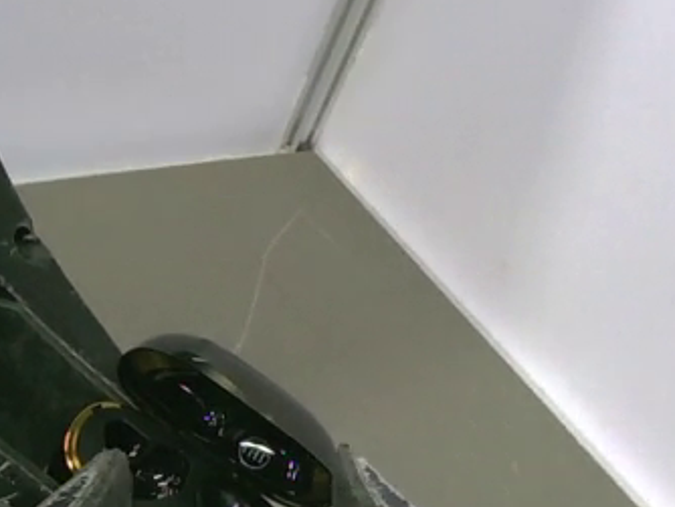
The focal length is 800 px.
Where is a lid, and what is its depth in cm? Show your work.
Position in the image: (180, 376)
Opposite edges: (212, 449), (266, 376)
Size in pixels = sqrt((266 - 212)**2 + (449 - 376)**2) = 91 px
Actual size ~ 1.9 cm
Depth = focal length * actual size / size in pixels = 800 * 1.9 / 91 = 16.7 cm
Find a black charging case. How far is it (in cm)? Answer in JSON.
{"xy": [231, 441], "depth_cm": 16.4}
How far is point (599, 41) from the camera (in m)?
0.664
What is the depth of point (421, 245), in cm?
85.5
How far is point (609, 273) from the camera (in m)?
0.705
